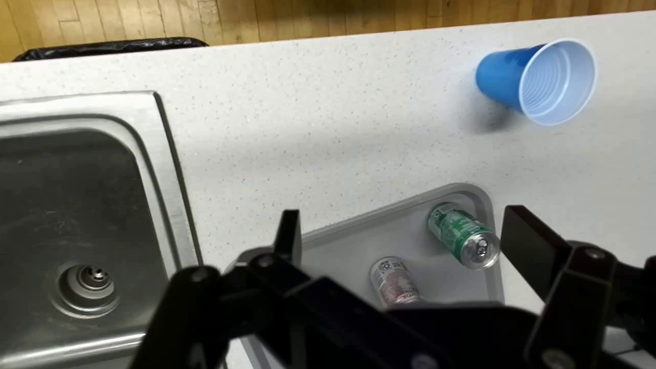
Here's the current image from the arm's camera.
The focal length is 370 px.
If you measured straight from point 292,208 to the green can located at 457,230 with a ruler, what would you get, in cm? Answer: 21.9 centimeters
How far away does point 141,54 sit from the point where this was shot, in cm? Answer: 42.5 centimeters
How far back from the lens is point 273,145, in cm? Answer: 48.3 centimeters
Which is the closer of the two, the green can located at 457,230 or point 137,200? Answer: the green can located at 457,230
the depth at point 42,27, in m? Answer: 1.137 meters
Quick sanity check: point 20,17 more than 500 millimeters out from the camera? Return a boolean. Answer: true
